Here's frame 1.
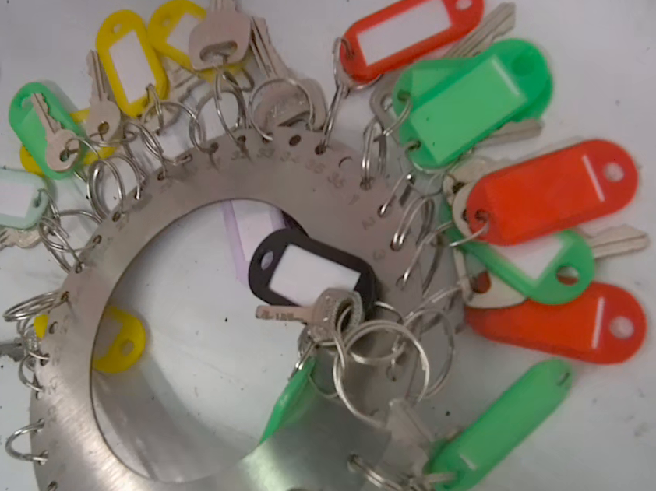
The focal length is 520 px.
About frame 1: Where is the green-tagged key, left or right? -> Right
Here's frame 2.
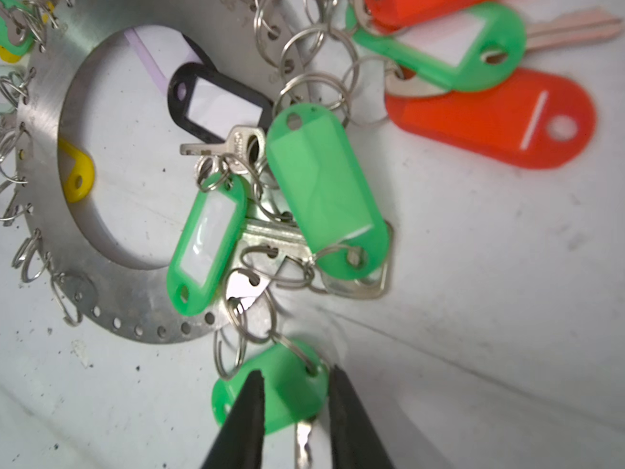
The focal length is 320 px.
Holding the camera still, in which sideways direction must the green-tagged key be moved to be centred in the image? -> Right
